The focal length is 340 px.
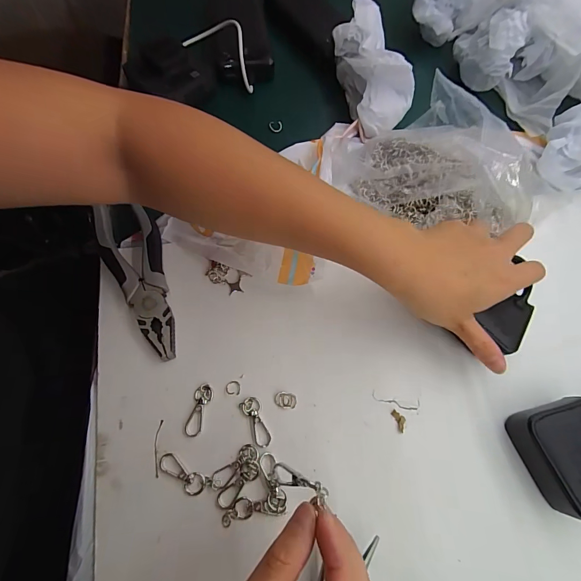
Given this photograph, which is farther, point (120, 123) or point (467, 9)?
point (467, 9)

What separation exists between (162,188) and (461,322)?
24.4 centimetres

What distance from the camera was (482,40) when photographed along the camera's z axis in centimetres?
39.6

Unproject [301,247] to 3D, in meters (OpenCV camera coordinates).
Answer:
(0.008, -0.032, 0.256)

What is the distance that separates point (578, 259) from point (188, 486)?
1.430ft

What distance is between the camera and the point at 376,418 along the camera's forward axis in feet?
0.94

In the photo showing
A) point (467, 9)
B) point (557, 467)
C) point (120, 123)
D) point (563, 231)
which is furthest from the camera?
point (467, 9)

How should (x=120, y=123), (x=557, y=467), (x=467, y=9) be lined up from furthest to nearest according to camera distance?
1. (x=467, y=9)
2. (x=557, y=467)
3. (x=120, y=123)

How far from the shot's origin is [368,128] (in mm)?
383

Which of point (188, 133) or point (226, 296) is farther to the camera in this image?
point (226, 296)

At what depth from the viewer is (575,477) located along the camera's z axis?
0.25 meters

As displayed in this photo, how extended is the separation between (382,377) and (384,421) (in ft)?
0.12

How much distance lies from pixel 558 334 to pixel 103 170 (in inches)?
16.29

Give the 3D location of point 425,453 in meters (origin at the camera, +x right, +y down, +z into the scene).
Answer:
(0.113, 0.137, 0.281)

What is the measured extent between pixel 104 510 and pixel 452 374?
0.985 feet

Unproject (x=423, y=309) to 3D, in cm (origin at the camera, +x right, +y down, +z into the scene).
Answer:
(10.0, 1.4, 25.1)

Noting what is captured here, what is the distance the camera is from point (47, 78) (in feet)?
0.65

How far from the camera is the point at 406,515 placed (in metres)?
0.26

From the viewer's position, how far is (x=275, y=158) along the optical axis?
236 mm

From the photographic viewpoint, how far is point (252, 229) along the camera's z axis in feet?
0.84

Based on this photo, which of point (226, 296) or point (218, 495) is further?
point (226, 296)

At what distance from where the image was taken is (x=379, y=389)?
29.5cm
